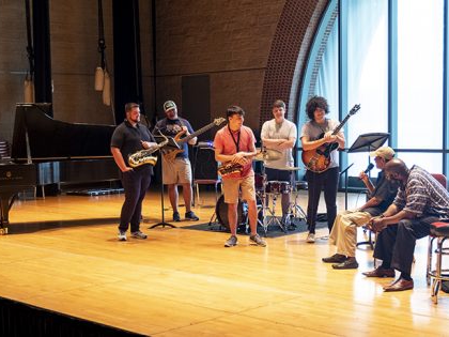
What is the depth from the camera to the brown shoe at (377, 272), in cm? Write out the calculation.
Opposite edges: (362, 273), (395, 273)
Physical size across the line of sight ≈ 28.5 cm
Size in the image = 395 - 362 = 33 px
Focal length ≈ 820 px
Distance from the camera = focal length × physical size / size in the image = 820 × 28.5 / 33 = 708.2 cm
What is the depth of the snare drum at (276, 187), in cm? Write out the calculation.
Opposite edges: (265, 186), (290, 188)
Physical size across the line of sight ≈ 30.3 cm
Size in the image = √((290 - 265)² + (188 - 186)²) = 25 px
Distance from the camera = focal length × physical size / size in the image = 820 × 30.3 / 25 = 993.8 cm
